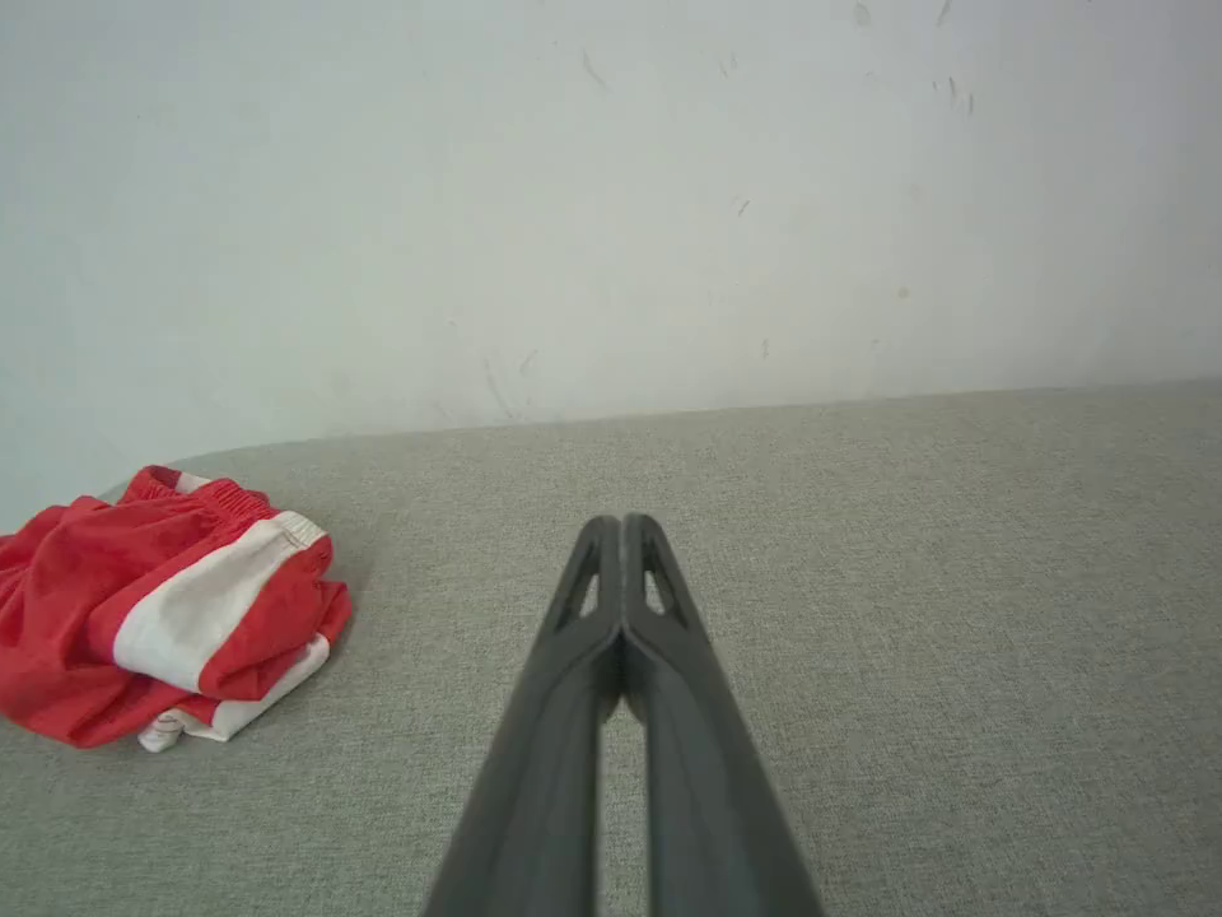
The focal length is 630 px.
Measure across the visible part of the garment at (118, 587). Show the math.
Physical size ≈ 9.7 cm
Edge pixels: (114, 503), (127, 734)
Size in the image = sqrt((127 - 114)^2 + (734 - 503)^2) = 231 px
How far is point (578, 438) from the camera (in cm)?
44.6
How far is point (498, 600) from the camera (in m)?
0.302
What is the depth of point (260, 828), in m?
0.221
